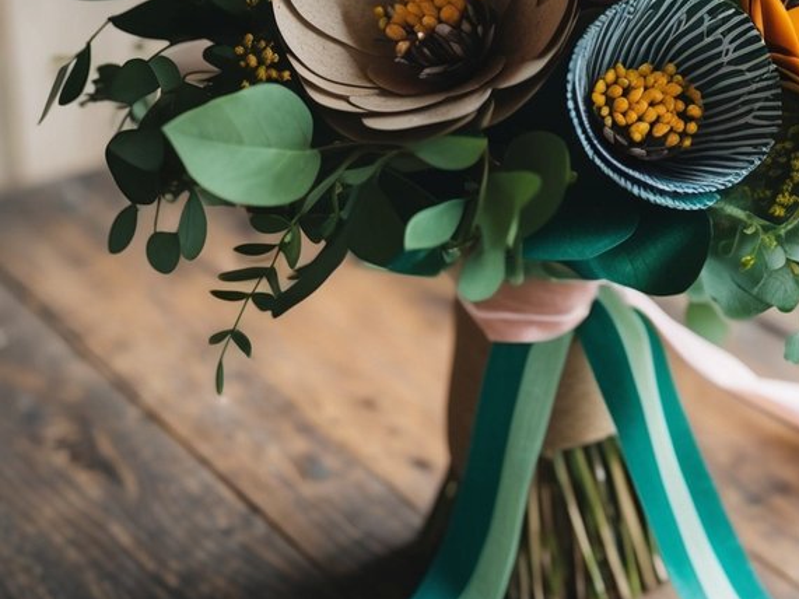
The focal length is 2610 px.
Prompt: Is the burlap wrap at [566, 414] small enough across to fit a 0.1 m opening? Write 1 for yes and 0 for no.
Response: 1

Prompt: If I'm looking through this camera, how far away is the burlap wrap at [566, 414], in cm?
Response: Approx. 93.2 cm

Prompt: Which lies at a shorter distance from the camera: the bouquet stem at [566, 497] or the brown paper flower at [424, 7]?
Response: The brown paper flower

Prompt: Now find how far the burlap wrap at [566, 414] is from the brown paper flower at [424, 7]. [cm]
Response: Approx. 18.8 cm

